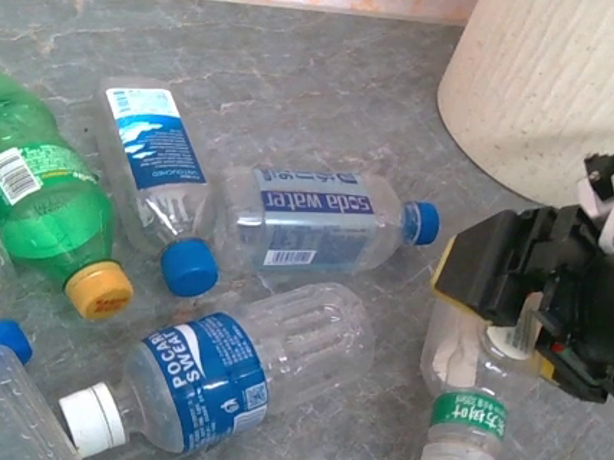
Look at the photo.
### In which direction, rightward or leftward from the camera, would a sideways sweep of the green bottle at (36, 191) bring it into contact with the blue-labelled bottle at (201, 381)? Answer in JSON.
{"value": "rightward"}

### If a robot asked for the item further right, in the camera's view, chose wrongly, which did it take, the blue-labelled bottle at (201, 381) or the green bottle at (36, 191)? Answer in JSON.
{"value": "the green bottle"}

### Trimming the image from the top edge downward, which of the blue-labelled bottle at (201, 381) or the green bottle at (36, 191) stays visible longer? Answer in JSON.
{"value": "the blue-labelled bottle"}

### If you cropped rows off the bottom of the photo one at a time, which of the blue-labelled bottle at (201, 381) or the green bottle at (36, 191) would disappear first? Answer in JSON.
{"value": "the blue-labelled bottle"}

